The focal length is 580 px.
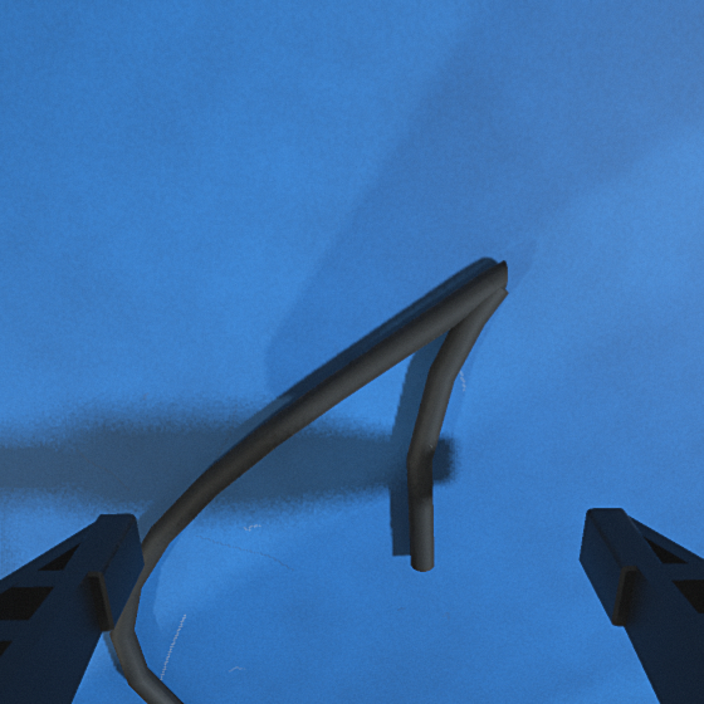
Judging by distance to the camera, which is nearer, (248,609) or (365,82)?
(365,82)

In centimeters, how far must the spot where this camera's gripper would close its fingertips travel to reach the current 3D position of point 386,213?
5.9

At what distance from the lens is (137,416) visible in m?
0.12

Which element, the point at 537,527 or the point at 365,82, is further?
the point at 537,527

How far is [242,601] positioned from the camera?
0.14m

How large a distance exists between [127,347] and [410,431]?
61mm

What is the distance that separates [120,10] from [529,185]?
0.08 meters

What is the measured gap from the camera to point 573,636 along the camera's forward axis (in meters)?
0.14

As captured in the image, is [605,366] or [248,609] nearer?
[605,366]

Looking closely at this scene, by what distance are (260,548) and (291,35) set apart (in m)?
0.11

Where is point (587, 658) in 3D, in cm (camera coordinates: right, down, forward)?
(6.0, 7.7, 14.8)

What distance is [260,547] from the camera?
135 mm

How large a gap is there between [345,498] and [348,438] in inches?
0.60

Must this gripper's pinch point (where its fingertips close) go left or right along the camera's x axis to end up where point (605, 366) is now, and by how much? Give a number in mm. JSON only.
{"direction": "right", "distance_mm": 50}

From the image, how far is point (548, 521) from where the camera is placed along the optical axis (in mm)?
133

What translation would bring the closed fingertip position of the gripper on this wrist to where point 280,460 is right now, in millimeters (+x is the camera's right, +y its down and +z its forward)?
(-17, -9, 23)

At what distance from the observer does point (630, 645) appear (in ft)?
0.48

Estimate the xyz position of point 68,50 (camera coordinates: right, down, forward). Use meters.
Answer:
(-0.048, -0.051, 0.099)

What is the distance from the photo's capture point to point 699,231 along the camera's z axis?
0.11 metres

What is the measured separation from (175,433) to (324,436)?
0.105 feet

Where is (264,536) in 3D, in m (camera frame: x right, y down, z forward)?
(-0.020, 0.042, 0.134)

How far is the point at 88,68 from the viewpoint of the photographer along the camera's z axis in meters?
0.10

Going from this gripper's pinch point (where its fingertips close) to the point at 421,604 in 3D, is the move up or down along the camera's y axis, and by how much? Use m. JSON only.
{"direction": "down", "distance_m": 0.028}

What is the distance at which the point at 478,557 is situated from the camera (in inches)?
5.37

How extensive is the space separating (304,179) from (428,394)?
0.05m
